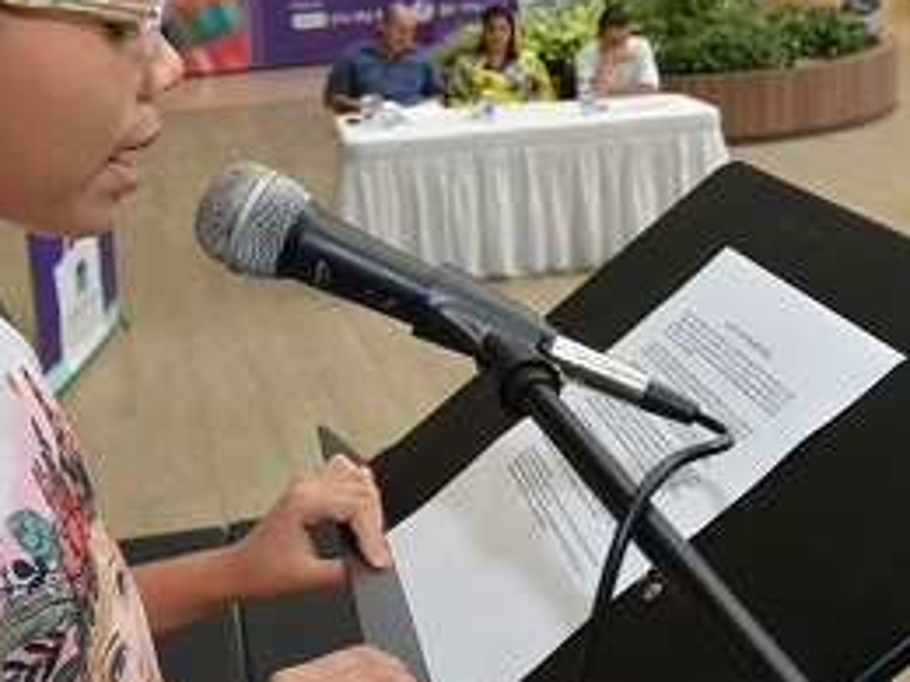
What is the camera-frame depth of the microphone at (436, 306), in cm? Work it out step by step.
Edge pixels: (214, 180), (718, 430)
Real span parallel to the image plane ≈ 38.1 cm
Apparent span = sqrt((718 - 214)^2 + (430 - 180)^2) = 563 px
Focal length ≈ 1250 px
Distance from the camera = focal length * real span / apparent span = 1250 * 38.1 / 563 = 84.6 cm
